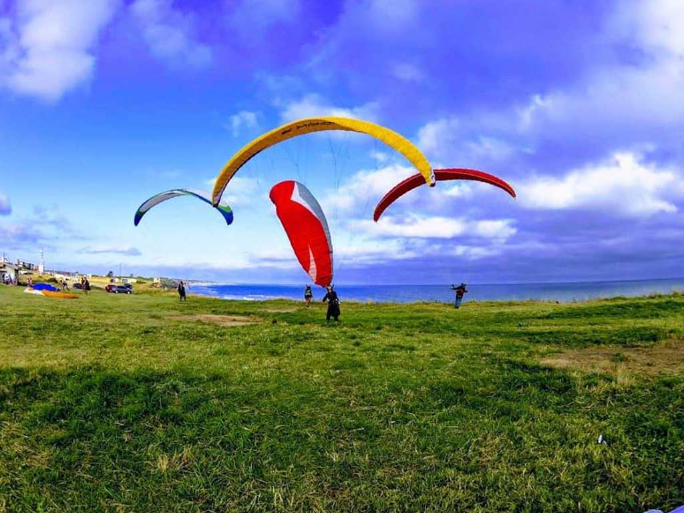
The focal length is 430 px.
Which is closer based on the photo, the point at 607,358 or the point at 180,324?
the point at 607,358

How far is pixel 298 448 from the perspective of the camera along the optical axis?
6.18 metres

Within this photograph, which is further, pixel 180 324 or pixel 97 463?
pixel 180 324

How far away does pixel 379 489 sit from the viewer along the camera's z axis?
5391 millimetres

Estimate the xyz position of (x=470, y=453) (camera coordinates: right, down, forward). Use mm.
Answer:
(1813, 2782, 6023)

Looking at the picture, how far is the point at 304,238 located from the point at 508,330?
9.18m

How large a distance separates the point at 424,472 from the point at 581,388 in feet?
14.3

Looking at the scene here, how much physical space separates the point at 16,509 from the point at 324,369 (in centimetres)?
586

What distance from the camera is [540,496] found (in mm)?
5156

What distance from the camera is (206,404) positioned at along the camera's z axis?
7.41 m

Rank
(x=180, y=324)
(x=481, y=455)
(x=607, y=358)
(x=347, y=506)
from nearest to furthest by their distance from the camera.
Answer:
(x=347, y=506), (x=481, y=455), (x=607, y=358), (x=180, y=324)

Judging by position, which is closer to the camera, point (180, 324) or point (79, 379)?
point (79, 379)

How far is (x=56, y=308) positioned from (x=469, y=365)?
24282 millimetres

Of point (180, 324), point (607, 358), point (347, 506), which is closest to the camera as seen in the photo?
point (347, 506)

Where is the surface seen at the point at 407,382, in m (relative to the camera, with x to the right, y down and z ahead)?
(1.35, 2.58, 8.75)

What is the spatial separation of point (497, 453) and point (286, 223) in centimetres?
1422

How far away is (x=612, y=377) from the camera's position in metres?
8.73

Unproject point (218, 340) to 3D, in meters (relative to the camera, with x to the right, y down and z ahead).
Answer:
(-4.06, 2.77, 14.02)

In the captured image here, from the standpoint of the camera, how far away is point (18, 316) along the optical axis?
19266 millimetres

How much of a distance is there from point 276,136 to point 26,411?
423 inches

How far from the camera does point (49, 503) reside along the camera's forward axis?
16.8 feet

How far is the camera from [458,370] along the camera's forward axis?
971cm

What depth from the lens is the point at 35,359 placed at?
32.1ft
